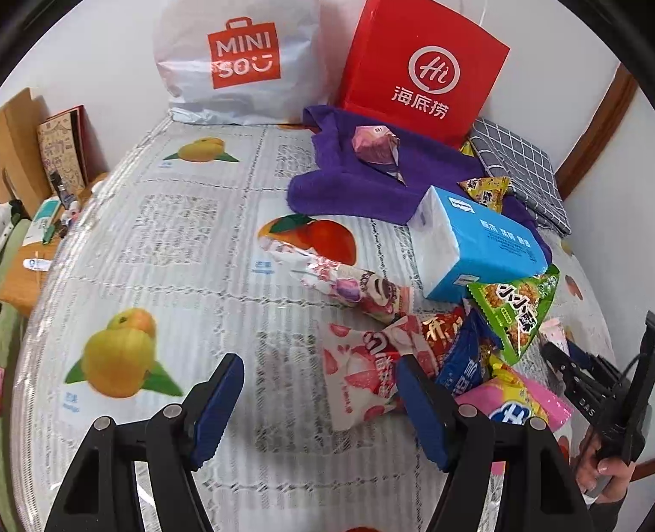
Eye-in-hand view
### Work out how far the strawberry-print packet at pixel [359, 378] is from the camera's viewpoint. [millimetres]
140 millimetres

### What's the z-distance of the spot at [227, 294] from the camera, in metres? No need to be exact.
0.17 metres

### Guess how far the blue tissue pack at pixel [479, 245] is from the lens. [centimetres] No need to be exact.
18 centimetres

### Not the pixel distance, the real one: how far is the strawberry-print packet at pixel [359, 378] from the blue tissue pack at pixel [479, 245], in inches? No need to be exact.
5 inches

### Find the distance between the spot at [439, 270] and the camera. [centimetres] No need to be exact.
20 centimetres

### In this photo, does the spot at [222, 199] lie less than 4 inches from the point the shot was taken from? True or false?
false

